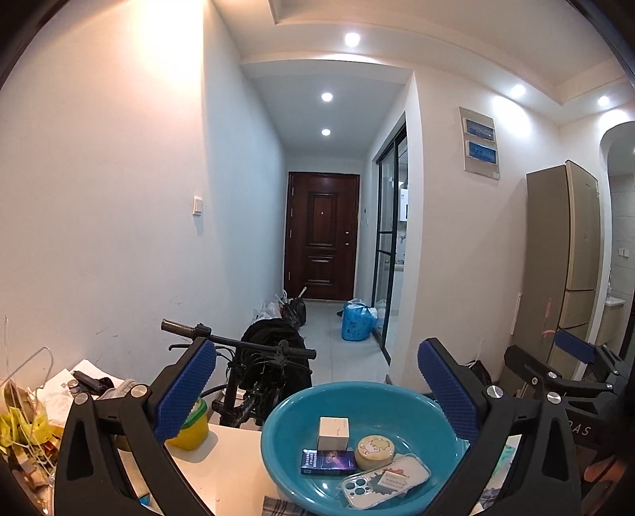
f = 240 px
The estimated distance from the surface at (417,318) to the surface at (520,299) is 0.9m.
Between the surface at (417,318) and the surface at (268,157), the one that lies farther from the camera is the surface at (268,157).
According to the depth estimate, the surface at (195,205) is 1.1m from the camera.
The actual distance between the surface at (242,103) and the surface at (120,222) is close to 1.4m.
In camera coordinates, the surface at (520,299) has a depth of 1.3m.
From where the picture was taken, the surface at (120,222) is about 0.6m away.
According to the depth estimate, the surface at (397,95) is 1.6m from the camera.
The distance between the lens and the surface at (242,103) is 1.5m.
